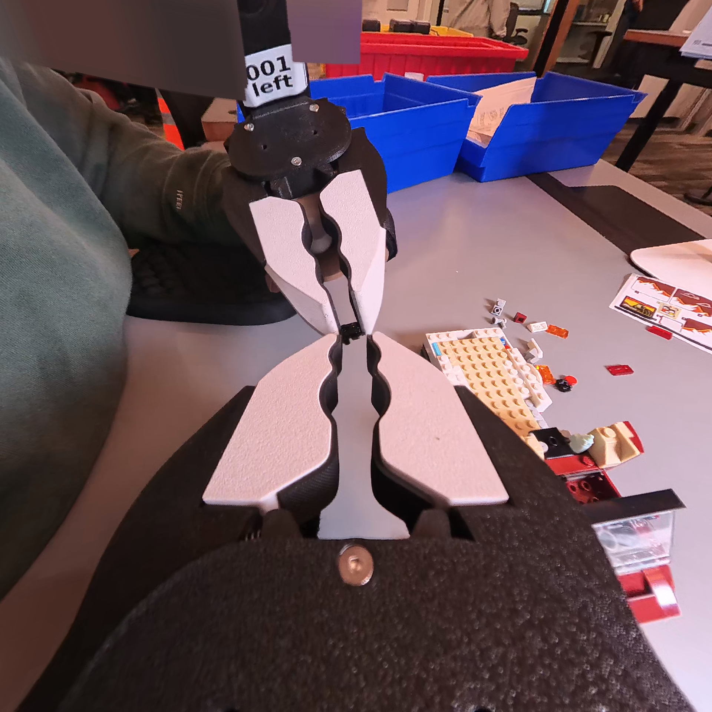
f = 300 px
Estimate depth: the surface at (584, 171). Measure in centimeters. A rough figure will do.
54 cm

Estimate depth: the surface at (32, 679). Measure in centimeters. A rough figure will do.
13 cm

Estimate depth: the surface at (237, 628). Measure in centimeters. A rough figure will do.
4 cm

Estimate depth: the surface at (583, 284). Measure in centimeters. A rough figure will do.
32 cm

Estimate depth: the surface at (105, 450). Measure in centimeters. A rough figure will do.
19 cm

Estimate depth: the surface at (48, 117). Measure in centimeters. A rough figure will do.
24 cm

